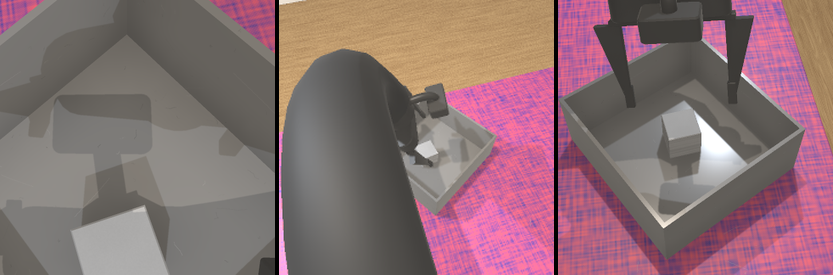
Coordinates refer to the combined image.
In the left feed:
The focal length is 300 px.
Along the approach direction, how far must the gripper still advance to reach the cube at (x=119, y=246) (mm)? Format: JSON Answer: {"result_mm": 34}
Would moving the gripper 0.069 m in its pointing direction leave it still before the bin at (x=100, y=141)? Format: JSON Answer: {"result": true}
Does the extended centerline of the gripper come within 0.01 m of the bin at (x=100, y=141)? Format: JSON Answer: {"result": false}
